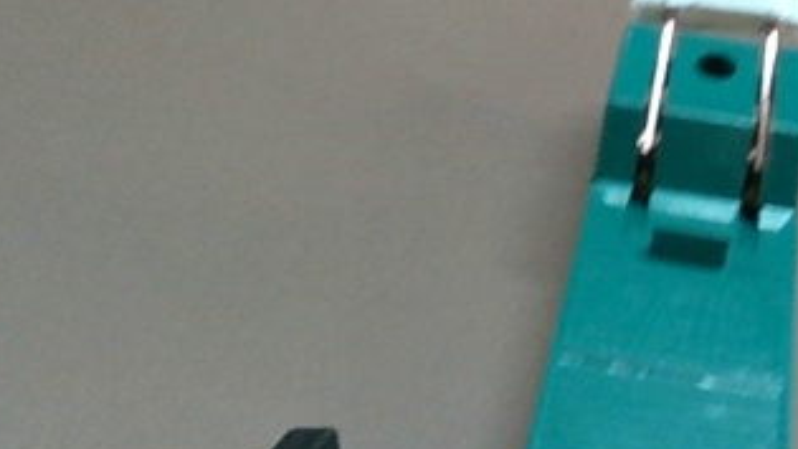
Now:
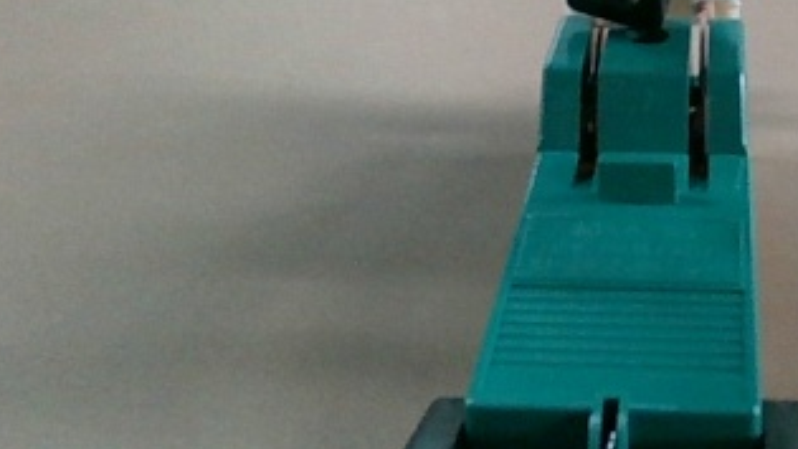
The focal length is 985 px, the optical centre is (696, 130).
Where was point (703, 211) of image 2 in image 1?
[750, 283]
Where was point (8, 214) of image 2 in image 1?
[55, 124]
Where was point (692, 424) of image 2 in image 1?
out of view
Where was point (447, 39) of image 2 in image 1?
out of view
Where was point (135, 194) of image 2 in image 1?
[179, 114]
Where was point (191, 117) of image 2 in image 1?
[233, 18]
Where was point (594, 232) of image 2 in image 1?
[640, 293]
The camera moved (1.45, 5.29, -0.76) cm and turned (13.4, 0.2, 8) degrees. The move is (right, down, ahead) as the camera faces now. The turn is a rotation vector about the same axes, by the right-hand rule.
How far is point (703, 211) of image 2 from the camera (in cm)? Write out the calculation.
Same point in image 1: (750, 283)
Lens distortion: small
Corrected for the turn = (750, 283) rotated by (-13.4, -0.2, -8) degrees = (789, 522)
Parallax in y = 522 - 211 = 311 px
Pixels from centre = 522 - 130 = 392 px
Depth = (focal length · move down - pixels from centre · move ahead) / parallax = (985 · 5.29 - 392 · (-0.76)) / 311 = (5210.65 - (-297.92)) / 311 = 5508.57 / 311 = 17.7 cm
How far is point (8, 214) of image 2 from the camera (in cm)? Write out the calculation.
Same point in image 1: (55, 124)
Lens distortion: too large to triangulate
Estimated depth ≈ 22.9 cm
